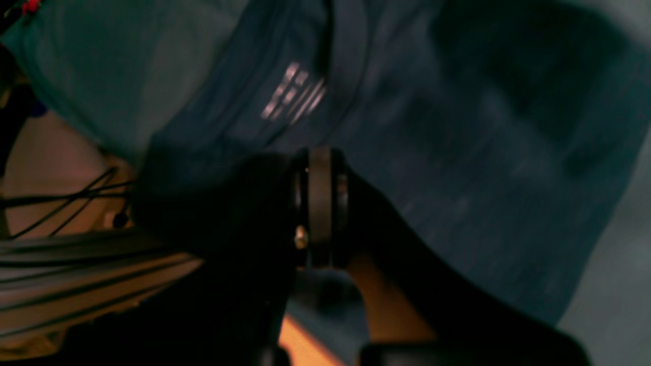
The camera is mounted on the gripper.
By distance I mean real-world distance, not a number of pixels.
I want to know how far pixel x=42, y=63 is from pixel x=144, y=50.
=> 6.0 inches
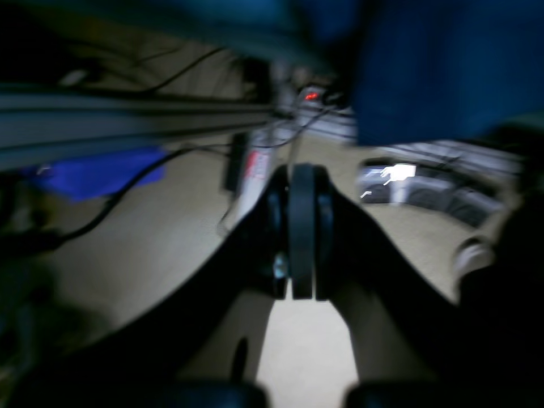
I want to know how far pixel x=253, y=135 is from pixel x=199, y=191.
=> 12.8 inches
